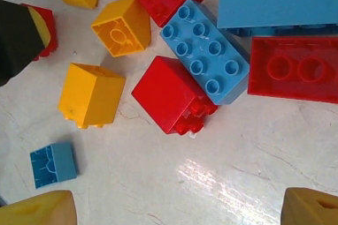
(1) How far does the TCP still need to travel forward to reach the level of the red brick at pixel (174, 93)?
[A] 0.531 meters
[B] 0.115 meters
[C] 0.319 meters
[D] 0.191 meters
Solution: [B] 0.115 meters
